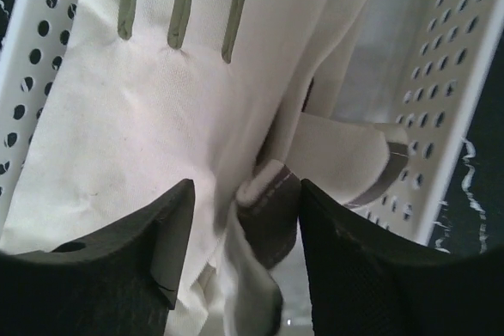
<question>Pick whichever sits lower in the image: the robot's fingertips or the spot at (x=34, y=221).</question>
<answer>The spot at (x=34, y=221)</answer>
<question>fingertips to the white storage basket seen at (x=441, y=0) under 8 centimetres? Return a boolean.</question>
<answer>False</answer>
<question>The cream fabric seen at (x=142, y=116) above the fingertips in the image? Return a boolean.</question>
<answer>True</answer>
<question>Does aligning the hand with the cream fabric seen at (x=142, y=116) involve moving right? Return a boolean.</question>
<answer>False</answer>
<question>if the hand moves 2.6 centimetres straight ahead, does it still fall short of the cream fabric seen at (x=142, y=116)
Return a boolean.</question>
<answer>True</answer>
